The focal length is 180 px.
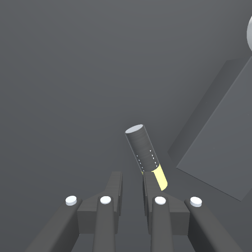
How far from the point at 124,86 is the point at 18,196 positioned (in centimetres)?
17.8

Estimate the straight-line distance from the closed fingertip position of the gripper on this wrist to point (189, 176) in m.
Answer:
0.123

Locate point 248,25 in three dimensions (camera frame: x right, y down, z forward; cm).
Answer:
(11.2, -9.2, 16.9)

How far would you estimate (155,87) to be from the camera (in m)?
0.185

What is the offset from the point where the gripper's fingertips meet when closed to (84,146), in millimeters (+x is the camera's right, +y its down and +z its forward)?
(-49, -10, 92)

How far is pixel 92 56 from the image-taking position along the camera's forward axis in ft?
0.585

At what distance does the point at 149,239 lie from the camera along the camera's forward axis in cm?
23.1

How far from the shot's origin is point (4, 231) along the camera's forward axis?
9.09 inches

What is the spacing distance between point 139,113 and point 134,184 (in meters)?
0.082

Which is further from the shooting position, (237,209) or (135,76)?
(237,209)

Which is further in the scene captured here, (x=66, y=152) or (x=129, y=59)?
(x=66, y=152)

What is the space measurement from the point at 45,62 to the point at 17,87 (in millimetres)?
40

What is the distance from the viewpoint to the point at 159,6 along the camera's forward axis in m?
0.167

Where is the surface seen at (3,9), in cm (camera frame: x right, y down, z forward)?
(-11.2, -10.6, 16.9)

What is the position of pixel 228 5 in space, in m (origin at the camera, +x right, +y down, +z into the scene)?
(0.092, -0.108, 0.166)

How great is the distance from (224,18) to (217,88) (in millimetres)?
65

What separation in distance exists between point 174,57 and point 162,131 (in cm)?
7.4

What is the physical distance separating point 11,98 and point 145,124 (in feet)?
0.461

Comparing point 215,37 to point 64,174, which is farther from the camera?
point 64,174

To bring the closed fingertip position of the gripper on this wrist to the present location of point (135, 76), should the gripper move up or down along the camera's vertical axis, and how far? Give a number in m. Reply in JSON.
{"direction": "up", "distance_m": 0.081}

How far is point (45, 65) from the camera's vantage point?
0.594 feet

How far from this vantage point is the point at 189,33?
0.172m

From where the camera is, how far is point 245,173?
0.165 meters

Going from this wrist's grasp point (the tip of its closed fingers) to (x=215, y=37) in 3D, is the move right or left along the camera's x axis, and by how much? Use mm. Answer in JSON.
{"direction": "right", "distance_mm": 80}

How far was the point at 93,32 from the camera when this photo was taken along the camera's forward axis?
17.3 centimetres
